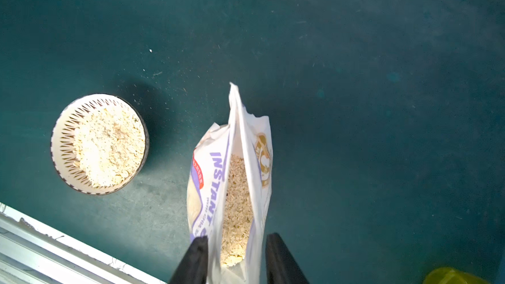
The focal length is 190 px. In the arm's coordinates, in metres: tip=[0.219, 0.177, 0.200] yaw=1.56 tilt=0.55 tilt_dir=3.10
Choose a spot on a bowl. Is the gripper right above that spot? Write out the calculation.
Bowl: at (85, 105)
Where the gripper would land: (229, 189)
Error right in the picture ≈ -0.182 m
Error up in the picture ≈ 0.105 m
Picture right, in the arm's axes = (cos(yaw), sin(yaw)) = (cos(1.56), sin(1.56)) = (0.011, 1.000)
Picture up, in the arm's axes = (-sin(yaw), cos(yaw)) = (-1.000, 0.011)
Move = error right × picture right + error up × picture up = -0.182 × (0.011, 1.000) + 0.105 × (-1.000, 0.011) = (-0.107, -0.181) m
Target = tip + move = (0.219, 0.177) + (-0.107, -0.181) = (0.112, -0.004) m
Distance to move = √((-0.107)² + (-0.181)²) = 0.210 m
Lined up (within 0.02 m)? 0.210 ≥ 0.02, so no
